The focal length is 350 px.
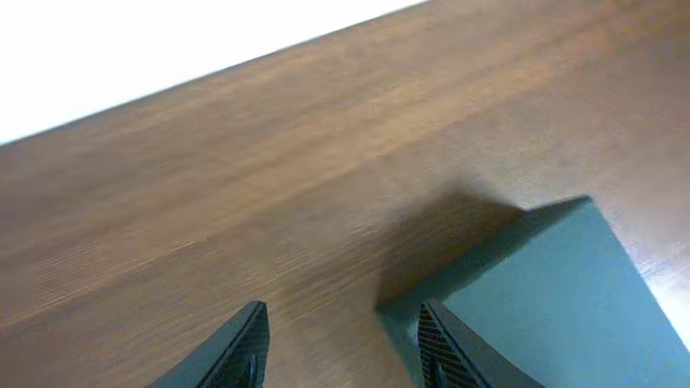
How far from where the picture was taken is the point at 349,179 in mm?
354

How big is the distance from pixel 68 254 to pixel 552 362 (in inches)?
15.90

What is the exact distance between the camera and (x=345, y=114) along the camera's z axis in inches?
14.41

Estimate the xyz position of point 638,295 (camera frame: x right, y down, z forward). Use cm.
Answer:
(24.6, 8.5, 29.0)

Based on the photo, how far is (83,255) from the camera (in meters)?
0.30

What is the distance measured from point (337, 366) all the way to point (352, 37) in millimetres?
338

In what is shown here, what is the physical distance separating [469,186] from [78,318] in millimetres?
383

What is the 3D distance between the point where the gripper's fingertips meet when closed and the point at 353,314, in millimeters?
246

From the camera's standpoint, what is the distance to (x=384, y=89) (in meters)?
0.38

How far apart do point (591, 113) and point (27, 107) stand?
59.1 cm

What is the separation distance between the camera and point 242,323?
7.7 cm

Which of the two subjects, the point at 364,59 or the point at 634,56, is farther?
the point at 634,56

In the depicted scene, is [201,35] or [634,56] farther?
[634,56]

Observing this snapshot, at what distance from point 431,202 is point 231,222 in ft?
0.66

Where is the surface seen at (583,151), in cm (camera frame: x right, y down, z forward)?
(28.3, -5.1, 41.3)

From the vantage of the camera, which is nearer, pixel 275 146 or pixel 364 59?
pixel 275 146

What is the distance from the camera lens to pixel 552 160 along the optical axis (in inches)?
15.84

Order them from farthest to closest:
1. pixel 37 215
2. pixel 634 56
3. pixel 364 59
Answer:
pixel 634 56 > pixel 364 59 > pixel 37 215

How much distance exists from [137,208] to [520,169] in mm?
393

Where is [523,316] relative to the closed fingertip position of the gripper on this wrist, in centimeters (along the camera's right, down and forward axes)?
(13.8, 6.1, 17.4)

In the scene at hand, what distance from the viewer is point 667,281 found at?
1.309 feet

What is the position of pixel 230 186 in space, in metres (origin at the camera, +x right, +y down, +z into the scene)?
(-0.109, -0.007, 0.331)

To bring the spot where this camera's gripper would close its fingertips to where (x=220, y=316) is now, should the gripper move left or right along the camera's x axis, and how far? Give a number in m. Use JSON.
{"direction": "left", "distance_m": 0.110}

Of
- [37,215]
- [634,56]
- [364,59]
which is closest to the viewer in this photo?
[37,215]

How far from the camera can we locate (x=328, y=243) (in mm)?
337

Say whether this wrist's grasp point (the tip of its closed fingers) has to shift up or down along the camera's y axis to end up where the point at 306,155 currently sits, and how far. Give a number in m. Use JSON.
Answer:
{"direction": "up", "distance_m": 0.072}

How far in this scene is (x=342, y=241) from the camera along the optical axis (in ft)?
1.11
